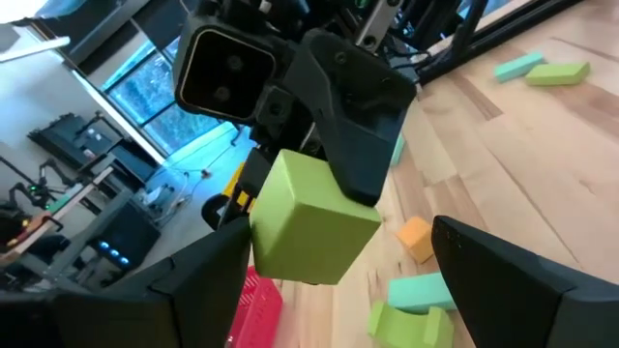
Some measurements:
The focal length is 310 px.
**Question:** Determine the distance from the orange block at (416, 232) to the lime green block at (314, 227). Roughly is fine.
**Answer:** 24 cm.

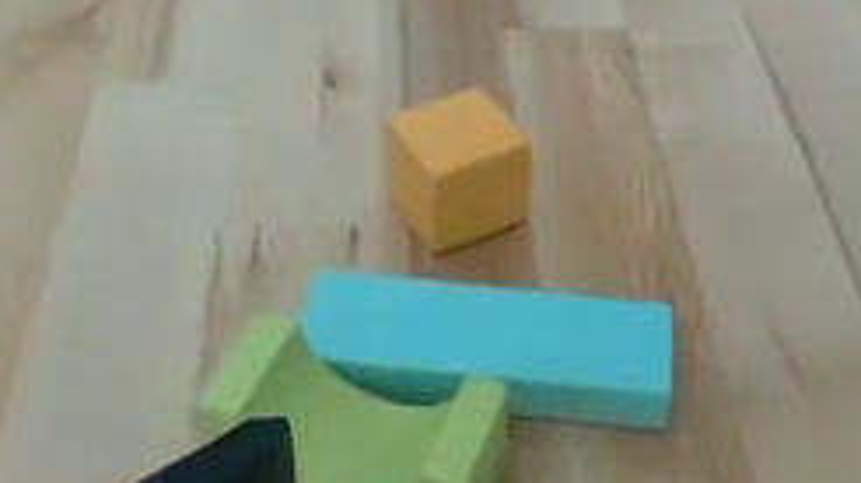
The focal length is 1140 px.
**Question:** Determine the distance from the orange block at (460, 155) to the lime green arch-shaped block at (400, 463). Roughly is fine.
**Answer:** 9 cm.

